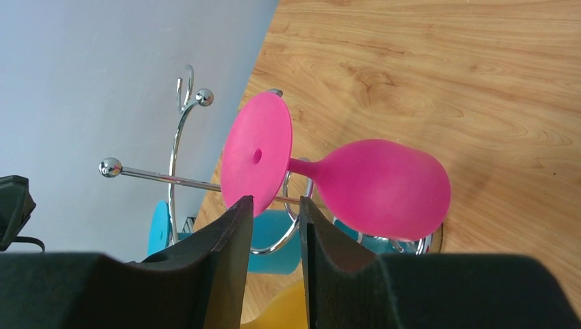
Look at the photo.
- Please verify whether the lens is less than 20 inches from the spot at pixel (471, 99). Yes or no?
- Yes
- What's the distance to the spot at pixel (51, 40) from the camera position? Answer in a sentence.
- The image puts the spot at pixel (51, 40) at a depth of 23.9 inches.
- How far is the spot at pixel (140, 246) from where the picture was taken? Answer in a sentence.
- The camera is separated from the spot at pixel (140, 246) by 35.5 inches.
